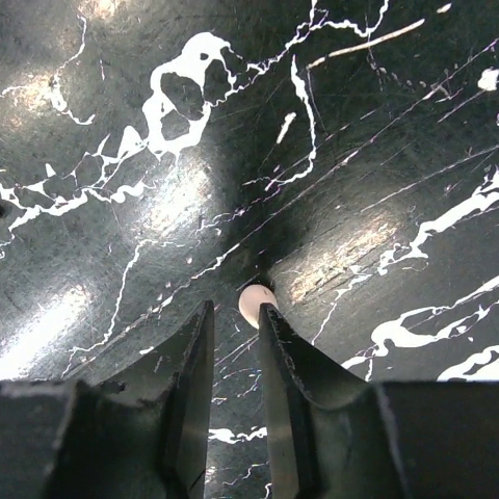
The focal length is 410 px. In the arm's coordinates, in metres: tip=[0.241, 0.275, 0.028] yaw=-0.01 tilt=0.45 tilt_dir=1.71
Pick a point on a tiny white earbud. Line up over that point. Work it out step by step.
Tiny white earbud: at (254, 295)
Going straight down, the gripper lands at: (237, 282)
Offset right in the picture: about 0.007 m
Offset up in the picture: about -0.003 m
Picture right, in the arm's axes = (cos(yaw), sin(yaw)) = (cos(-0.01), sin(-0.01)) = (1.000, -0.010)
Picture up, in the arm's axes = (-sin(yaw), cos(yaw)) = (0.010, 1.000)
Move = offset right * picture right + offset up * picture up = 0.007 * (1.000, -0.010) + (-0.003) * (0.010, 1.000) = (0.007, -0.003) m
Target = tip + move = (0.241, 0.275) + (0.007, -0.003) = (0.248, 0.272) m
Length of the move = sqrt(0.007^2 + (-0.003)^2) = 0.008 m
Lined up to begin with (within 0.02 m)? 0.008 < 0.02, so yes
